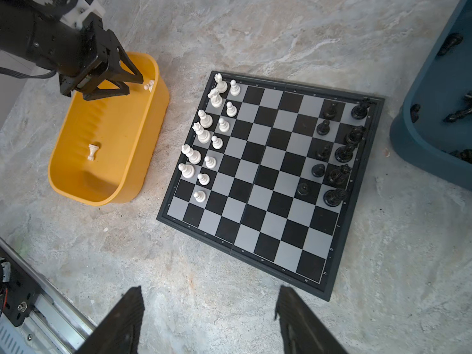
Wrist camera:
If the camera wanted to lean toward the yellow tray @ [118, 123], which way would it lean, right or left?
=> left
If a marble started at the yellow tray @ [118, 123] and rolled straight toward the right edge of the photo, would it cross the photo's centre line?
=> yes
